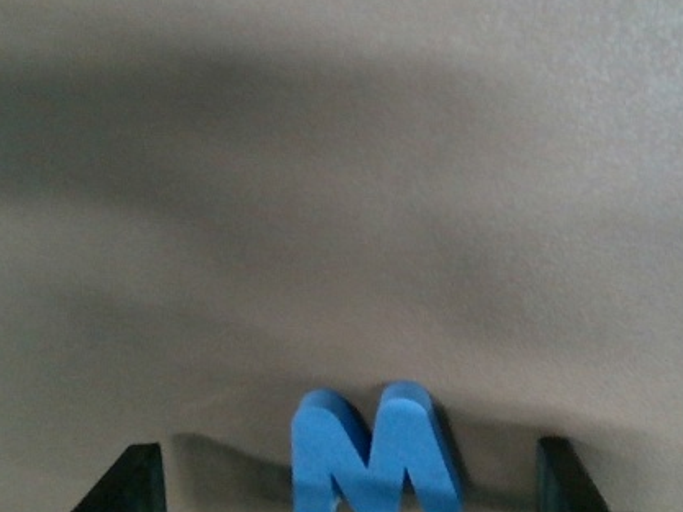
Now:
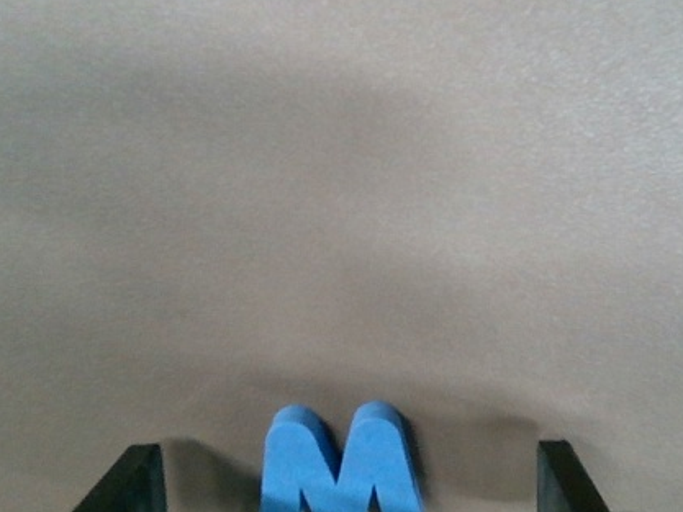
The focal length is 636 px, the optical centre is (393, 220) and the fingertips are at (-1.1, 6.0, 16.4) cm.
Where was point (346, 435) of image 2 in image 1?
[374, 417]
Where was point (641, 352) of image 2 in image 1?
out of view
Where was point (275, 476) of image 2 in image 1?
[305, 462]
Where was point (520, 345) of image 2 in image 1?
[550, 314]
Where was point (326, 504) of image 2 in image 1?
[359, 489]
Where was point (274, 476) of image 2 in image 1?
[303, 462]
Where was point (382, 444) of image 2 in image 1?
[410, 425]
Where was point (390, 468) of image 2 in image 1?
[421, 450]
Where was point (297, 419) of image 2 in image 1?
[322, 404]
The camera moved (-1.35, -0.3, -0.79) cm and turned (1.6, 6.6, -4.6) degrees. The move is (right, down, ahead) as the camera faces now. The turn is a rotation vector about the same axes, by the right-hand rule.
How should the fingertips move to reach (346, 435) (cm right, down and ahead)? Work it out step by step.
Same point in image 1: (374, 417)
Lens distortion: small
Without the rotation = (374, 417) rotated by (-1.6, -6.6, 4.6) degrees = (283, 434)
Shift in x = 283 - 346 = -63 px
Pixels from centre = 283 - 393 = -110 px
Depth = (focal length · move right - pixels from centre · move ahead) / shift = (636 · (-1.35) - (-110) · (-0.79)) / (-63) = (-858.6 - 86.9) / (-63) = -945.5 / (-63) = 15.0 cm
Right of the camera = (x - centre x) · depth / focal length = (346 - 393) · 15.0 / 636 = -1.1 cm
Down from the camera = (y - centre y) · depth / focal length = (435 - 220) · 15.0 / 636 = 5.1 cm
From the fingertips = (right, down, depth) - fingertips = (-1.1, 5.1, 15.0) - (-1.1, 6.0, 16.4) = (0.0, -0.9, -1.4) cm
Between the fingers? maybe
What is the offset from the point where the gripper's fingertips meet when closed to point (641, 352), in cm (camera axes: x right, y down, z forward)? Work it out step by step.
Same point in image 1: out of view, so can't triangulate
Estimated depth ≈ 14.8 cm
Right of the camera = (x - centre x) · depth / focal length = (641 - 393) · 14.8 / 636 = 5.8 cm
Down from the camera = (y - centre y) · depth / focal length = (352 - 220) · 14.8 / 636 = 3.1 cm
From the fingertips = (right, down, depth) - fingertips = (5.8, 3.1, 14.8) - (-1.1, 6.0, 16.4) = (6.9, -2.9, -1.6) cm
Between the fingers? no
